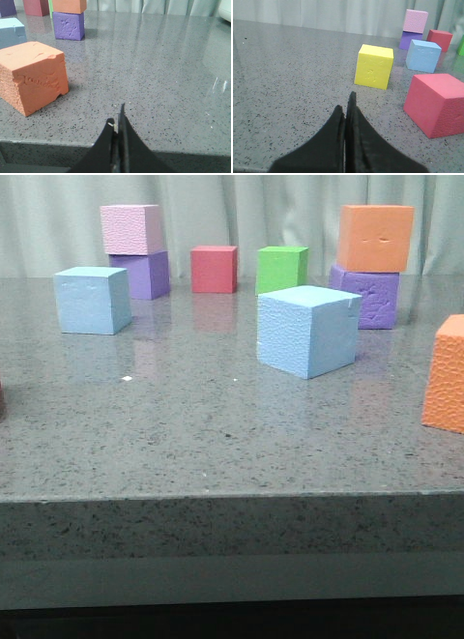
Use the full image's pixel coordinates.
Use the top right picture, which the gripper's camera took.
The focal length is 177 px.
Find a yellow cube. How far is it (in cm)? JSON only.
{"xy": [374, 66], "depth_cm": 30.6}
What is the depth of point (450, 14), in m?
0.69
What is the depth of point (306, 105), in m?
0.25
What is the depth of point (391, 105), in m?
0.28
